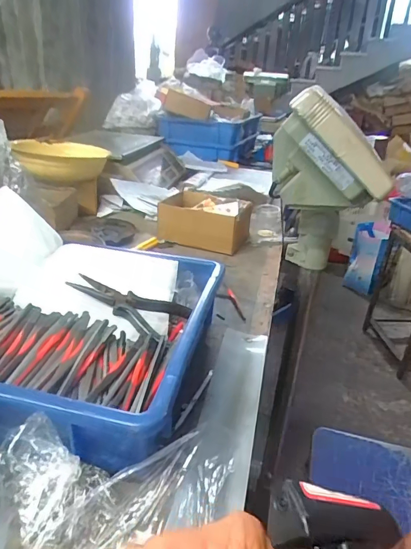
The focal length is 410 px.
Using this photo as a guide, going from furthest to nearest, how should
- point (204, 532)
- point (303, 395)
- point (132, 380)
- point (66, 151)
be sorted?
point (303, 395) > point (66, 151) > point (132, 380) > point (204, 532)

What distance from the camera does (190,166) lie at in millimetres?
1196

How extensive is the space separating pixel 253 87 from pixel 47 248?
6.964ft

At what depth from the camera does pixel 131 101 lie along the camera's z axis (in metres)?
1.307

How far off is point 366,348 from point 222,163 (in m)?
0.890

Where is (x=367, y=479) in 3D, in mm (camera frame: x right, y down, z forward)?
(370, 468, 942)

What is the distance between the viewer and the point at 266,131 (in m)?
1.838

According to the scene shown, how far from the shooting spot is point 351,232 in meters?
2.020

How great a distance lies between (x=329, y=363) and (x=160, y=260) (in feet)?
3.698

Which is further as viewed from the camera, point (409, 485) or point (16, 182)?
point (409, 485)

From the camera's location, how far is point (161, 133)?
53.80 inches

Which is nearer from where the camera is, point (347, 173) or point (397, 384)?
point (347, 173)

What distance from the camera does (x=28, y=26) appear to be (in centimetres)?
118.9

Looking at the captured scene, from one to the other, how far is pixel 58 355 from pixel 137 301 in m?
0.130

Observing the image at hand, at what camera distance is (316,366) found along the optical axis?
56.29 inches

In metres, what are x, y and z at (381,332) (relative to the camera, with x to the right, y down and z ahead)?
(0.693, 0.226, 1.621)

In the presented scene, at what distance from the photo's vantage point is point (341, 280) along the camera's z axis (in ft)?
6.648

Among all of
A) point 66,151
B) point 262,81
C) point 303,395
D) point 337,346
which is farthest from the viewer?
point 262,81

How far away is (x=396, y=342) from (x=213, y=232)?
1196mm

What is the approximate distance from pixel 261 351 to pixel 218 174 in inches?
32.46

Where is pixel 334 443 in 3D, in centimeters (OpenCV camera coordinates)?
(31.5, 41.1, 100.4)

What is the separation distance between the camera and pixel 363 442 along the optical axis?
3.323 ft
